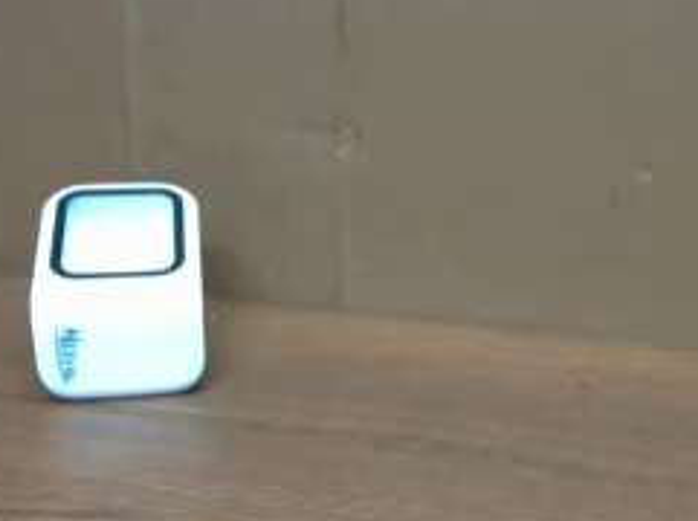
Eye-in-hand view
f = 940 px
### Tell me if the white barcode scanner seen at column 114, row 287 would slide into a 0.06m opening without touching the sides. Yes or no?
no

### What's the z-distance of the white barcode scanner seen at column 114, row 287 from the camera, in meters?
0.508m

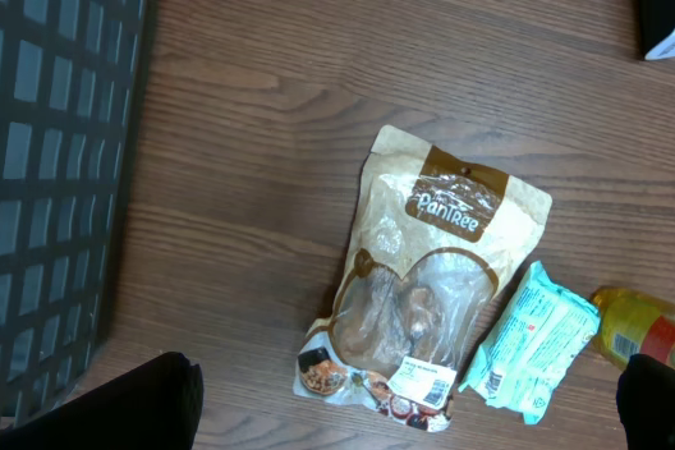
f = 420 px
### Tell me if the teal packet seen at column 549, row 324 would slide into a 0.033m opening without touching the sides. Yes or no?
no

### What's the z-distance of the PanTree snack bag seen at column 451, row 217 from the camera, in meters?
0.332m

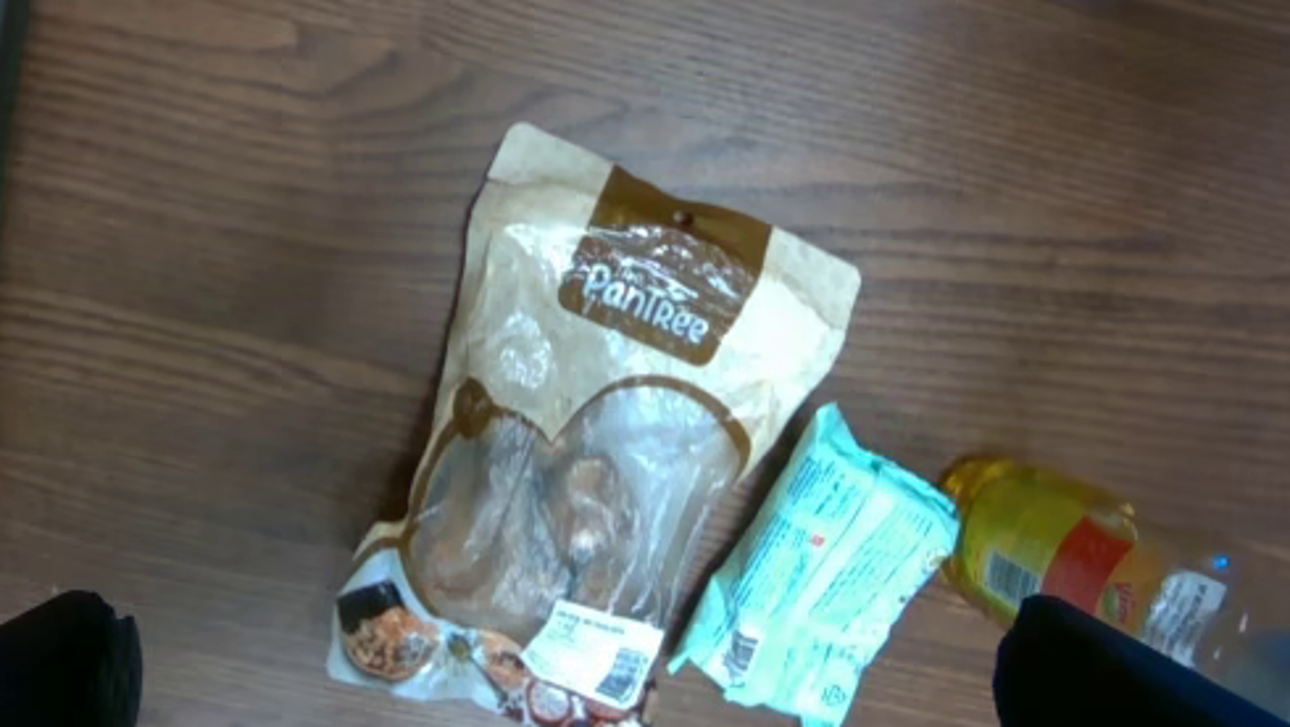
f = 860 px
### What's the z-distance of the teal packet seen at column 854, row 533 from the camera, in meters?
0.335m

